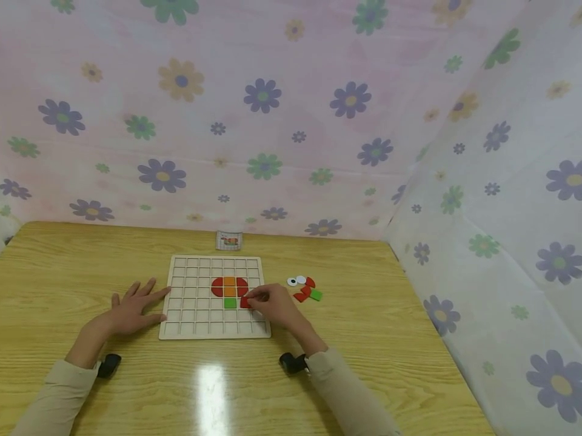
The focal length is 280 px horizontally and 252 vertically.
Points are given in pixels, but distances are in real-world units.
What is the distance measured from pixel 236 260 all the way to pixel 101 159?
1.284ft

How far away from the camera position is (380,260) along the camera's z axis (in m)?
0.842

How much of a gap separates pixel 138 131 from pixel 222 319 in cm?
44.2

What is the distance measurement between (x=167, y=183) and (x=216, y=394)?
0.451 meters

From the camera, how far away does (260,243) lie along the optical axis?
0.772 meters

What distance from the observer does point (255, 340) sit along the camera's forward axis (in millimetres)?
560

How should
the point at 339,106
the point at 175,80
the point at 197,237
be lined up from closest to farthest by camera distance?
1. the point at 175,80
2. the point at 339,106
3. the point at 197,237

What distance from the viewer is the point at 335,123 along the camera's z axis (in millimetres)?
547

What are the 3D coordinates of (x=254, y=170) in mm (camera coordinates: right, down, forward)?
(-77, -109, 591)

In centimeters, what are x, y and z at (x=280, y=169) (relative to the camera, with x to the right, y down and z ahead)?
(-2.4, -11.3, 60.5)

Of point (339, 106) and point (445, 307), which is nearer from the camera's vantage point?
point (339, 106)

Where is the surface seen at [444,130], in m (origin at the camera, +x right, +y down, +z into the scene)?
(0.349, -0.223, 0.719)

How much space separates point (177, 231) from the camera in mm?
731

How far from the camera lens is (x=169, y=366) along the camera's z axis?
48.3 cm

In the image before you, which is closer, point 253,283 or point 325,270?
point 253,283

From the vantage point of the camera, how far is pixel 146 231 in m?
0.705

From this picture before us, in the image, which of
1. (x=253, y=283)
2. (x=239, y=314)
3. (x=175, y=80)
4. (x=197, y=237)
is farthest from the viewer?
(x=197, y=237)

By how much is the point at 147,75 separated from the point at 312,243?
0.597m

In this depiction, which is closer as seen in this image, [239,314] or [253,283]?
[239,314]

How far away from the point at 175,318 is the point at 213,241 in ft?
0.795

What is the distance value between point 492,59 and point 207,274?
0.744 metres

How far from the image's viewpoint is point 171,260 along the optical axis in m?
0.652

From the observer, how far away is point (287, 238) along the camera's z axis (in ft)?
2.673
